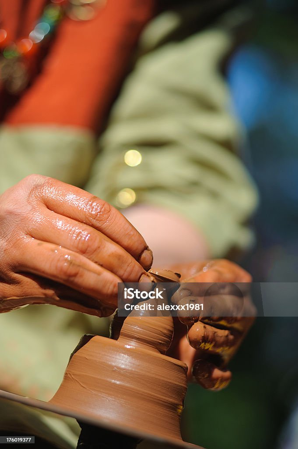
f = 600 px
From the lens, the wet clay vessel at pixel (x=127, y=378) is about 41.8 centimetres away.
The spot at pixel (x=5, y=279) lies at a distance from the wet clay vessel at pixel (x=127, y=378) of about 10.9 centimetres.
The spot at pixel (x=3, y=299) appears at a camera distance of 42.2 centimetres.
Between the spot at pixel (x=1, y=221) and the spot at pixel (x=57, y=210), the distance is 4.0 centimetres.
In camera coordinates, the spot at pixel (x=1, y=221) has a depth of 42.1 centimetres.
